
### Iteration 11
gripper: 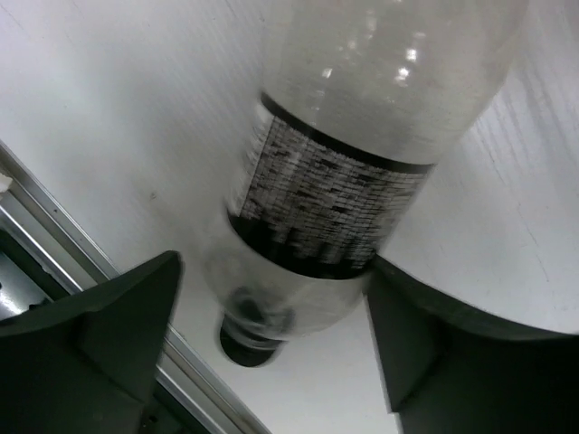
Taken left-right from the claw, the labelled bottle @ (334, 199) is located 1.9 centimeters to the right.

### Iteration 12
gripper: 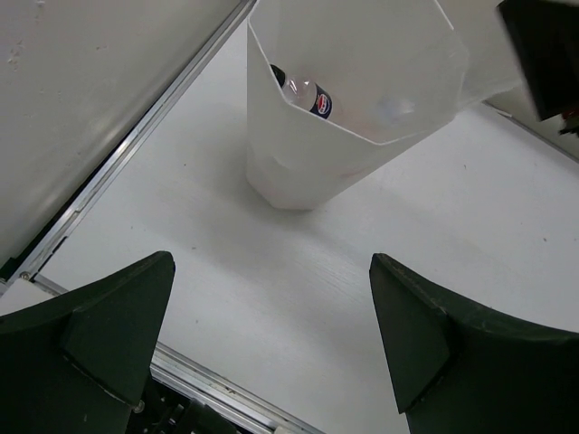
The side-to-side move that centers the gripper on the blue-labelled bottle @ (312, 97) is 4.5 centimeters to the right.
